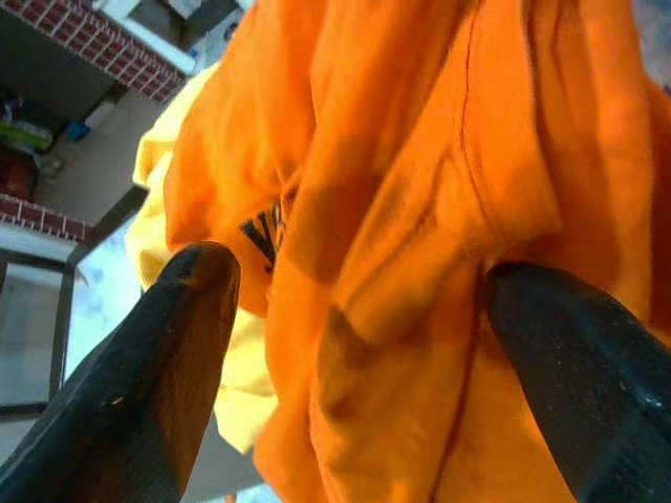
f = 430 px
Query: Quick sanity check: the spot at (8, 234) more than 0.49 m out from the camera? (yes/no)
Result: Yes.
Query: Tell me which of the spot at (417, 461) and the spot at (222, 424) is more distant from the lens.
Result: The spot at (222, 424).
Query: Camera-to-spot at (220, 227) range? (Unit: m)
Result: 0.177 m.
Query: distance camera the spot at (191, 326)
(Unit: m)
Result: 0.070 m.
